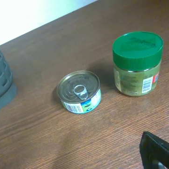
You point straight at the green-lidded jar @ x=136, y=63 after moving 10 cm right and 1 cm up.
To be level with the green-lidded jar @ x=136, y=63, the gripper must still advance 13 cm.
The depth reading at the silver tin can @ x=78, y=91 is 26 cm.
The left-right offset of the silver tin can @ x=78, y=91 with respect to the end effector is 3 cm right.
